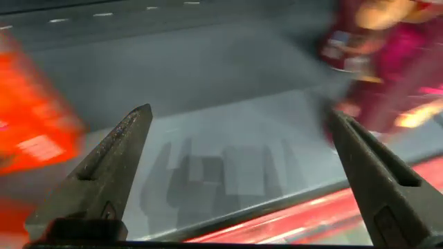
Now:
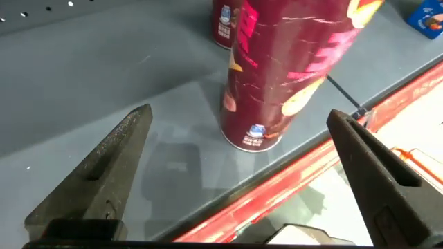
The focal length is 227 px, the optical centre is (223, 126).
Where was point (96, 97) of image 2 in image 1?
[220, 88]
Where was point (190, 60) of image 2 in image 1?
[296, 72]
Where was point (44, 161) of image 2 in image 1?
[181, 128]
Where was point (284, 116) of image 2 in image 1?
[396, 127]
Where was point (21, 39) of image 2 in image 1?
[169, 38]
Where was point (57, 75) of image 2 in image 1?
[192, 68]
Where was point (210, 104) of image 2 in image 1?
[312, 111]
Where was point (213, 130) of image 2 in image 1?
[314, 132]
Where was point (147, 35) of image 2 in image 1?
[261, 47]
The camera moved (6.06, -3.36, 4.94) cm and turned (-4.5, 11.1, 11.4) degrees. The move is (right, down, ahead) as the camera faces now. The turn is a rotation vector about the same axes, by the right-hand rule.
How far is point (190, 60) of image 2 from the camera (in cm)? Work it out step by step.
Same point in image 1: (296, 72)
Lens distortion: small
Without the rotation = (296, 72) rotated by (4.5, -11.1, -11.4) degrees = (238, 46)
Shift in x = 238 - 190 = 48 px
Pixels from centre = 238 - 223 = 15 px
Depth = (focal length * move right - pixels from centre * move ahead) / shift = (227 * 6.06 - 15 * 4.94) / 48 = (1375.62 - 74.1) / 48 = 1301.52 / 48 = 27.1 cm
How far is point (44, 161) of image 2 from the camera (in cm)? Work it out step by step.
Same point in image 1: (181, 128)
Lens distortion: too large to triangulate
Depth ~ 19.4 cm
